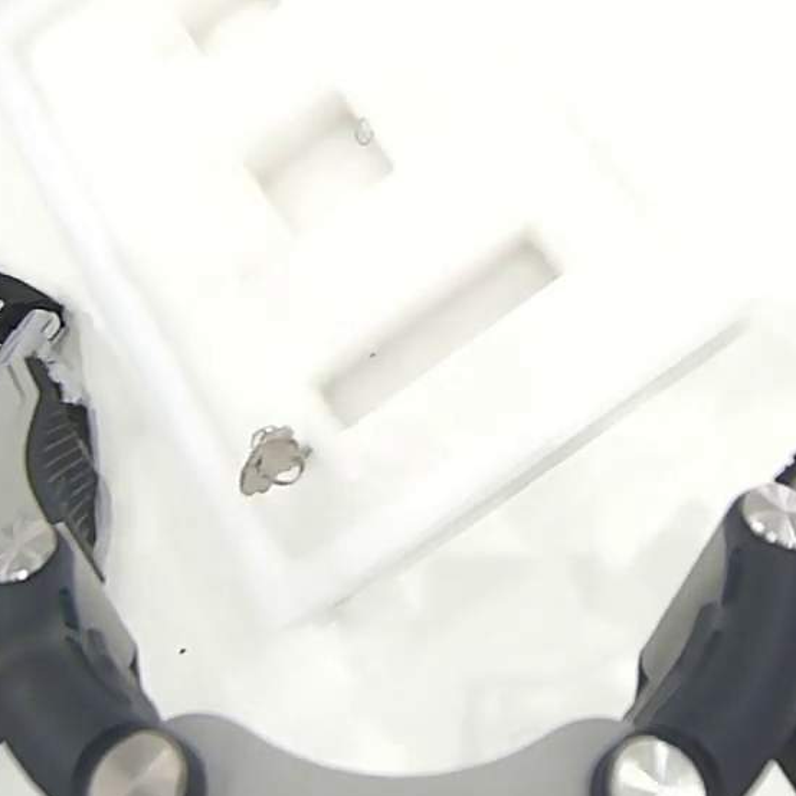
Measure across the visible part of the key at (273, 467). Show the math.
Real size ≈ 2.4 cm
Edges: (265, 493), (287, 426)
Size in the image = √((287 − 265)² + (493 − 426)²) = 71 px
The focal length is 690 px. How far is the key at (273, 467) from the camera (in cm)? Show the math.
Depth = focal length × real size / size in the image = 690 × 2.4 / 71 = 23.3 cm
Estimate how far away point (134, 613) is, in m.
0.28
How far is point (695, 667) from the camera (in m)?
0.07
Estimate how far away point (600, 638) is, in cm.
24.3
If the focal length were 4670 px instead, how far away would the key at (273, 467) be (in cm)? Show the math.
Depth = focal length × real size / size in the image = 4670 × 2.4 / 71 = 157.9 cm
